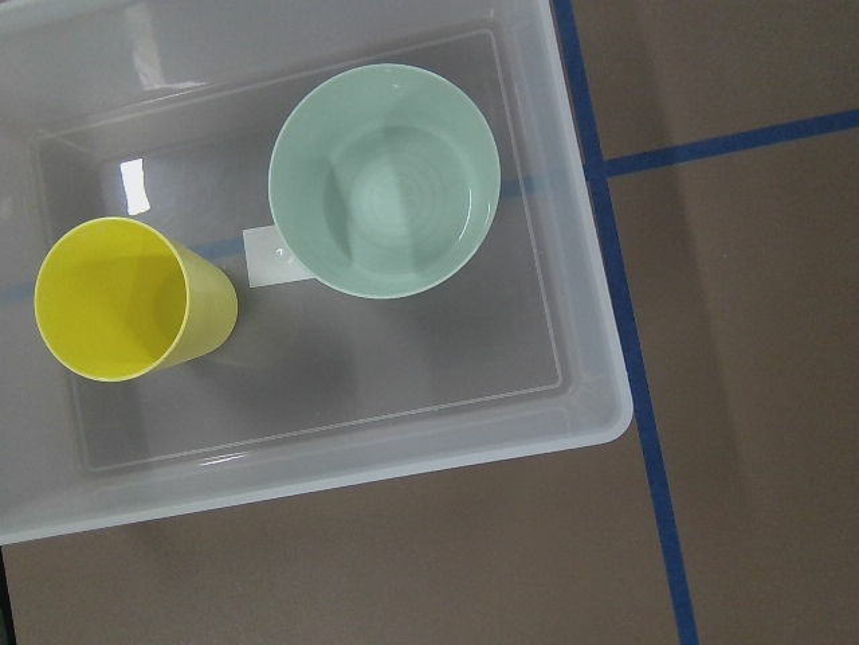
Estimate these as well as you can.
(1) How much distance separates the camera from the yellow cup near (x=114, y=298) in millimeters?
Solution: ~336mm
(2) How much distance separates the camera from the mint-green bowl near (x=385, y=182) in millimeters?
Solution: ~362mm
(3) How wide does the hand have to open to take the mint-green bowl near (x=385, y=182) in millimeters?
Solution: ~119mm
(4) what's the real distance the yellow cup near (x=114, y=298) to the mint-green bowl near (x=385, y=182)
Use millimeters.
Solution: ~162mm
